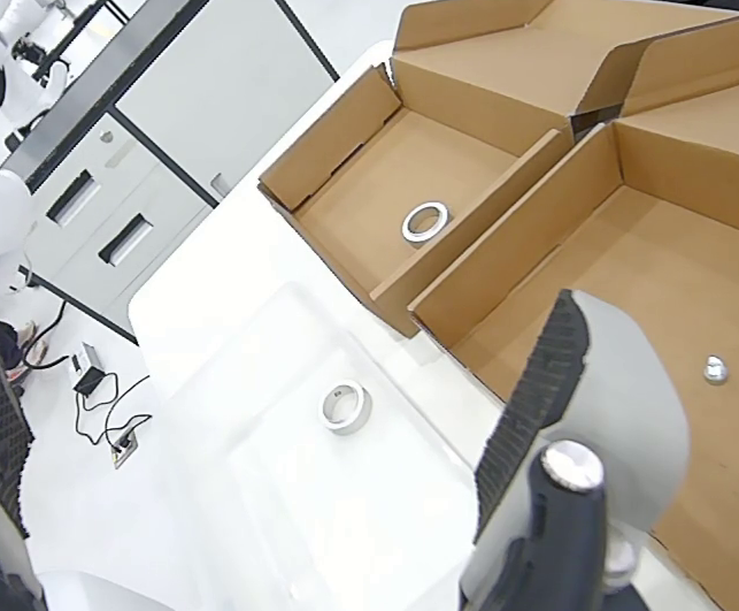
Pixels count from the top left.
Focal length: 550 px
Say the depth of the grey cabinet seen at [177, 107].
a: 935 mm b: 1898 mm c: 1332 mm
a: 935 mm
Say the depth of pixel [386, 165].
a: 687 mm b: 184 mm c: 356 mm d: 95 mm
a: 687 mm
Say the depth of pixel [117, 234].
a: 552 mm b: 1787 mm c: 993 mm
c: 993 mm
Say the depth of pixel [677, 456].
a: 57 mm b: 39 mm c: 82 mm d: 27 mm
c: 82 mm
